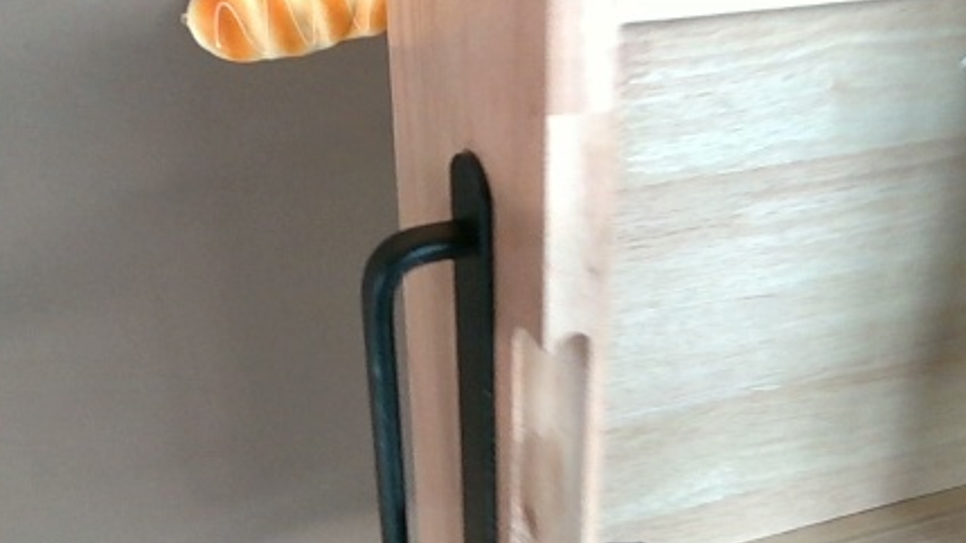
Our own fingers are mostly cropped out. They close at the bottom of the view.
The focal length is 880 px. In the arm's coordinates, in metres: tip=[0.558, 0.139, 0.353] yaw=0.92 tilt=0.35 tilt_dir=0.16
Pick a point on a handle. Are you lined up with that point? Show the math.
Handle: at (388, 431)
Where the gripper would land: (215, 90)
Gap right in the picture ≈ 0.030 m
Gap up in the picture ≈ -0.045 m
Picture right, in the arm's axes = (cos(yaw), sin(yaw)) = (cos(0.92), sin(0.92)) = (0.606, 0.796)
Picture up, in the arm's axes = (-sin(yaw), cos(yaw)) = (-0.796, 0.606)
Move = gap right × picture right + gap up × picture up = 0.030 × (0.606, 0.796) + (-0.045) × (-0.796, 0.606) = (0.054, -0.003) m
New position = tip + move = (0.558, 0.139) + (0.054, -0.003) = (0.612, 0.136) m
Length of the move = √(0.054² + (-0.003)²) = 0.054 m
Lined up (within 0.02 m)? 0.054 ≥ 0.02, so no
